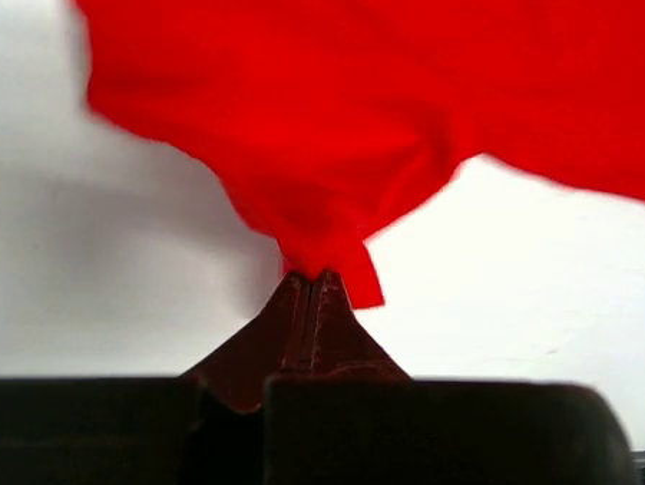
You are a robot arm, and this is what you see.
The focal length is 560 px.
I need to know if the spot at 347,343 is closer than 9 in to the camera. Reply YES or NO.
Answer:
YES
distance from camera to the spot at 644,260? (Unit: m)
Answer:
Approximately 0.369 m
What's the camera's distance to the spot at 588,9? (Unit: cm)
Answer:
Approximately 26.1 cm
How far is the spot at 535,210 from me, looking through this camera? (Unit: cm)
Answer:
Approximately 31.2 cm
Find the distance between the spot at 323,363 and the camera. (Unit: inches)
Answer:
Approximately 3.4 in
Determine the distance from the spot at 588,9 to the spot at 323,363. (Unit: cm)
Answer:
Approximately 25.2 cm
